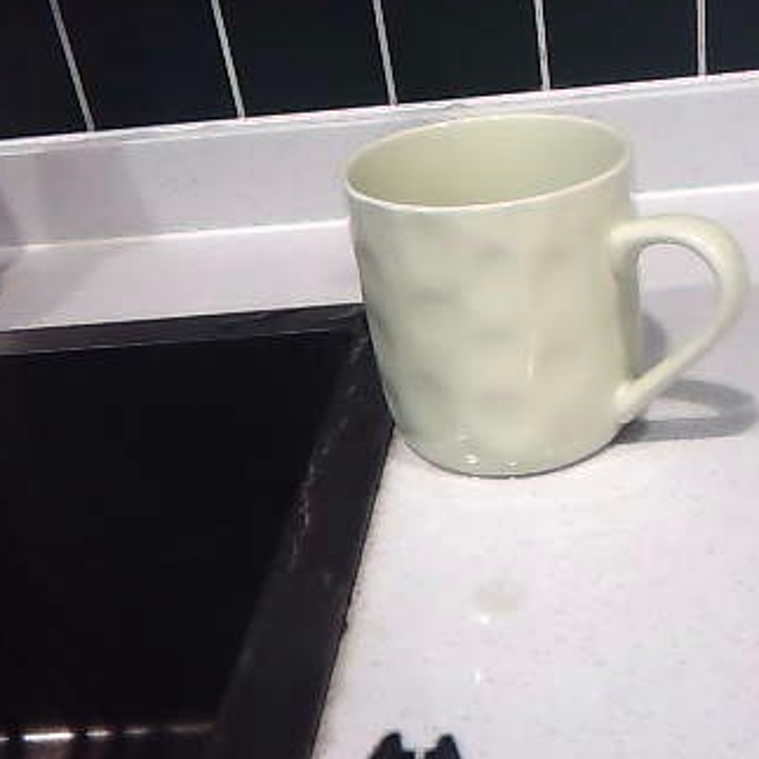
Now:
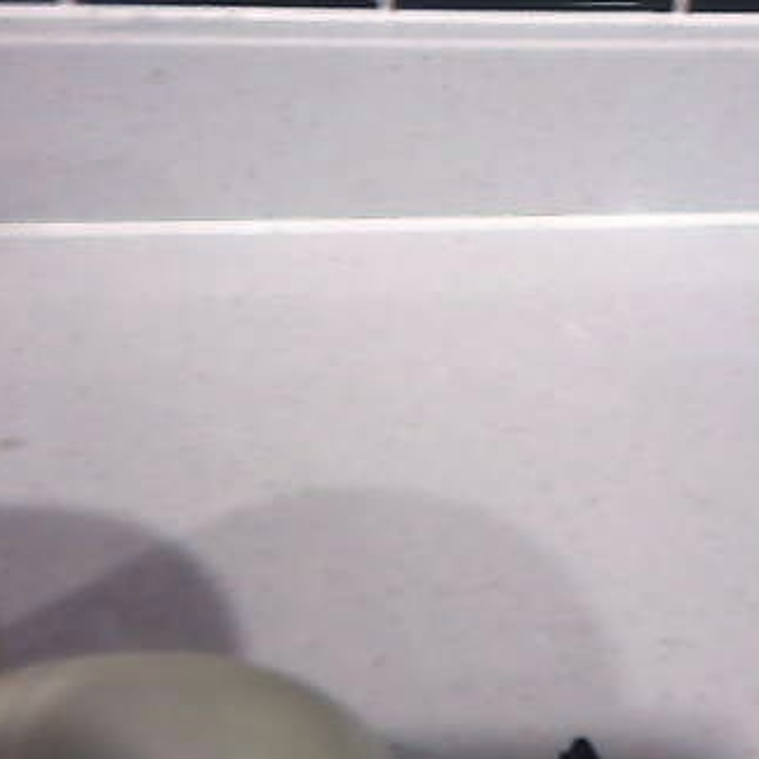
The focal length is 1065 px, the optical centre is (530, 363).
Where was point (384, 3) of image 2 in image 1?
[702, 72]
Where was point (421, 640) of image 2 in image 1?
[758, 313]
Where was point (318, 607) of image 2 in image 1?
[709, 307]
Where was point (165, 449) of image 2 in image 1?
hidden
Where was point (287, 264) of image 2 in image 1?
[655, 209]
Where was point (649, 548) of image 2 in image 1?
out of view
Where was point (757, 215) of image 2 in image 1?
out of view
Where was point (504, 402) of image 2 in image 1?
out of view
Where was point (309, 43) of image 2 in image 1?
[665, 94]
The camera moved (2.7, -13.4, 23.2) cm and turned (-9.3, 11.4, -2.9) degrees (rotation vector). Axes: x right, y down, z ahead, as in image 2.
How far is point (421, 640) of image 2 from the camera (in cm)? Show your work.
In image 1: (758, 313)
Lens distortion: small
Corrected for the turn = (758, 313) rotated by (9.3, -11.4, 2.9) degrees = (551, 146)
Disparity in y = 146 - 640 = -494 px
Pixels from centre = 146 - 363 = -217 px
Depth = (focal length * move down - pixels from centre * move ahead) / disparity = (1065 * (-13.4) - (-217) * 23.2) / (-494) = (-14271 - (-5034.4)) / (-494) = -9236.6 / (-494) = 18.7 cm
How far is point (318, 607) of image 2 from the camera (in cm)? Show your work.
In image 1: (709, 307)
Lens distortion: small
Corrected for the turn = (709, 307) rotated by (9.3, -11.4, 2.9) degrees = (504, 136)
Disparity in y = 136 - 607 = -471 px
Pixels from centre = 136 - 363 = -227 px
Depth = (focal length * move down - pixels from centre * move ahead) / disparity = (1065 * (-13.4) - (-227) * 23.2) / (-471) = (-14271 - (-5266.4)) / (-471) = -9004.6 / (-471) = 19.1 cm
